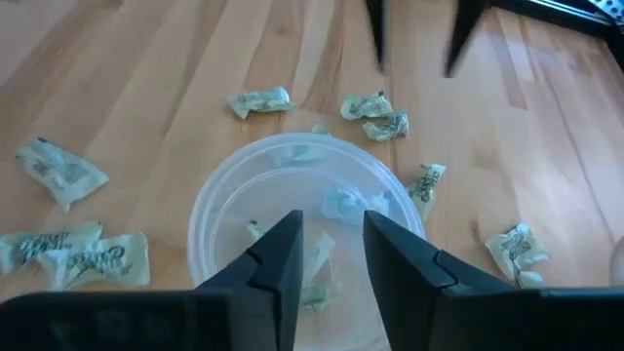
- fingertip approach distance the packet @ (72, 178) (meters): 0.10
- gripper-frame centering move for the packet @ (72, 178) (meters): 0.17 left, 0.02 down
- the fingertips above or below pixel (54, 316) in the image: above
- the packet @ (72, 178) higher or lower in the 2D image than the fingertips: higher
